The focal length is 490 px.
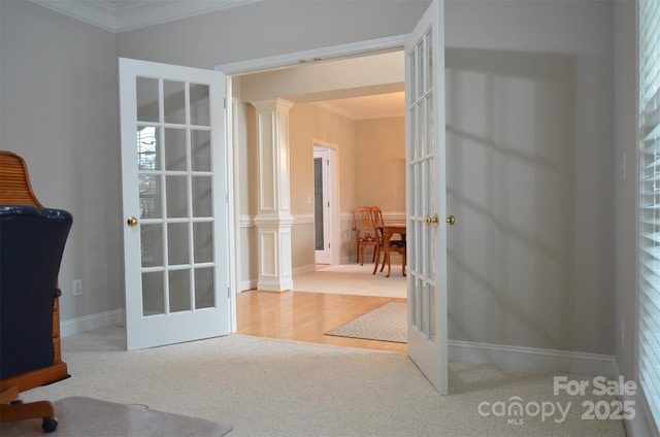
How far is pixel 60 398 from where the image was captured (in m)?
2.52

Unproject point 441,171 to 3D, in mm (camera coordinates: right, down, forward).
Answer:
(567, -238, 2504)

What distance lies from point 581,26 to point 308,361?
8.34 feet

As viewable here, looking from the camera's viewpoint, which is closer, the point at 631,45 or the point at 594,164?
the point at 631,45

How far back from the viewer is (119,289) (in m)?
4.33

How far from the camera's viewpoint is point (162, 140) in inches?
142

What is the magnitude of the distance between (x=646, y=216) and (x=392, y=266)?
21.9 feet

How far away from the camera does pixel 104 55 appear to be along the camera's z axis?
420cm

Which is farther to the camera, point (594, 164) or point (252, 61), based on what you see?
point (252, 61)

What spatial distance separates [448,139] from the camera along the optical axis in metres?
3.08

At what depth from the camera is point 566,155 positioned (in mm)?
2840

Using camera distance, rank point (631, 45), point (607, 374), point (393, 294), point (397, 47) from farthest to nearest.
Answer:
point (393, 294) > point (397, 47) > point (607, 374) > point (631, 45)

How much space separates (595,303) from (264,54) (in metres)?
2.78

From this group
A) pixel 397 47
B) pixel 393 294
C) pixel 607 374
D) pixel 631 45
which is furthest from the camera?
pixel 393 294

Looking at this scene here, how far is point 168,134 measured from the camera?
144 inches

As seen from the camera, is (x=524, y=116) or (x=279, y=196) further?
(x=279, y=196)

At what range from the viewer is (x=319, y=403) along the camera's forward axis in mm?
2420

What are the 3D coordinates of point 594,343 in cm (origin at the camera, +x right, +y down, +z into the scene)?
(150, 71, 281)

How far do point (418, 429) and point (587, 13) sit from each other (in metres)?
2.41

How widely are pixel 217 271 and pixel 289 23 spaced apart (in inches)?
75.5

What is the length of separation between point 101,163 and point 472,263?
3.10 m

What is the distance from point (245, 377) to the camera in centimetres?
281

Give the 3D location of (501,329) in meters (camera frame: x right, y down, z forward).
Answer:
(1.04, 0.67, 2.99)
